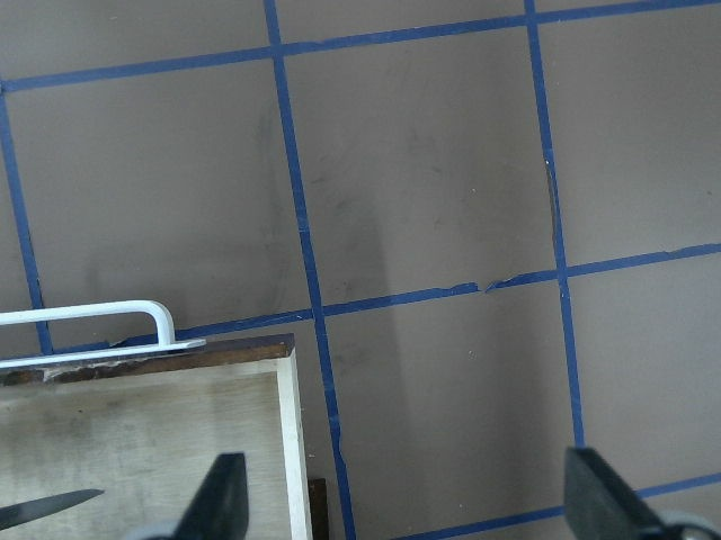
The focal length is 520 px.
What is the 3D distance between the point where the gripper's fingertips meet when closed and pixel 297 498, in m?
0.203

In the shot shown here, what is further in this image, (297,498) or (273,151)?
(273,151)

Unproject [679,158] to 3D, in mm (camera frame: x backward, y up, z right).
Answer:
(-508, 107, 306)

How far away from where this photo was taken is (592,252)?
50.6 cm

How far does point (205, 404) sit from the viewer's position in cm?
36.6

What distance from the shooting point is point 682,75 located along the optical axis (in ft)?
1.649

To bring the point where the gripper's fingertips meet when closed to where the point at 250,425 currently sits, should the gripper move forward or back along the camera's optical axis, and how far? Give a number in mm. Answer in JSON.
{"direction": "forward", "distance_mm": 210}

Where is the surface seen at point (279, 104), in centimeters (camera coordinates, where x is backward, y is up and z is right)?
(-47.0, 14.7, -7.9)

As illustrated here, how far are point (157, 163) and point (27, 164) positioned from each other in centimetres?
11.1

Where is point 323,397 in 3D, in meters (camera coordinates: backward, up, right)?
(-0.493, -0.124, -0.041)

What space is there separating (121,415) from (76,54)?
1.033ft

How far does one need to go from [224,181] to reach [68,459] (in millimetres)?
251

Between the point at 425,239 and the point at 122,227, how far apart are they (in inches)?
10.84

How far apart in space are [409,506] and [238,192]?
34.3cm

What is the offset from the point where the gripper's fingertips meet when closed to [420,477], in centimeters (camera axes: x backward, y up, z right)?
(-34.7, -14.5, 4.2)

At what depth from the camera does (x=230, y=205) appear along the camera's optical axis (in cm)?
47.3

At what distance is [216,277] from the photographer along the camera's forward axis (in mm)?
477

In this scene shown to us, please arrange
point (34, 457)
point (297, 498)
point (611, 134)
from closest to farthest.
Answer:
1. point (297, 498)
2. point (34, 457)
3. point (611, 134)

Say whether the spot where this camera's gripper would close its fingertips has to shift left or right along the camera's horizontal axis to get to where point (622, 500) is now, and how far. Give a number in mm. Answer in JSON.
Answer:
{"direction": "right", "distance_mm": 46}

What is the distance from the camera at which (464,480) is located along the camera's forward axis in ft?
1.676

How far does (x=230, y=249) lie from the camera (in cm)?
47.6

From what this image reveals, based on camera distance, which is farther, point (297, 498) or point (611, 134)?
point (611, 134)

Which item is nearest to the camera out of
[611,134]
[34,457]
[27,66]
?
[34,457]

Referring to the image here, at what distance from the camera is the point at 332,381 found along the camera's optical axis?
49.3cm

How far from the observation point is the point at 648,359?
51.9 centimetres

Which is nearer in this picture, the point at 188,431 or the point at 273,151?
the point at 188,431

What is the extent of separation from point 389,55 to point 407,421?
0.344 meters
